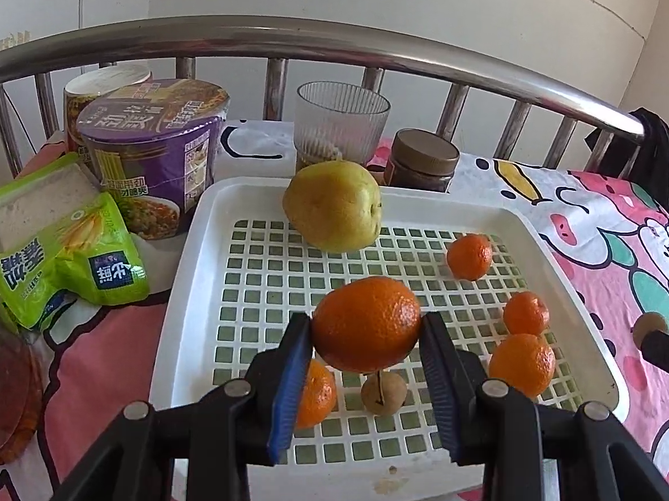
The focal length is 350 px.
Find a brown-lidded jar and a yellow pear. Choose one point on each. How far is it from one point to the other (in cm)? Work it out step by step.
Brown-lidded jar: pixel (421, 160), depth ≈ 32.8 cm
Yellow pear: pixel (333, 204), depth ≈ 23.9 cm
Offset across the image ≈ 9.1 cm
Depth offset = 32.8 − 23.9 = 8.9 cm
Straight-line distance = √(offset across the image² + depth offset²) = √(9.1² + 8.9²) = 12.7 cm
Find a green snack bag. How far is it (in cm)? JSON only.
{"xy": [85, 255], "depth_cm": 17.2}
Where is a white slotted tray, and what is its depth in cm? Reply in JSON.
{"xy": [248, 270], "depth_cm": 24.7}
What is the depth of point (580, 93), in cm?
54.0
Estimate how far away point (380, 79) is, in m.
0.482
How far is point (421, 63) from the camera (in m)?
0.461
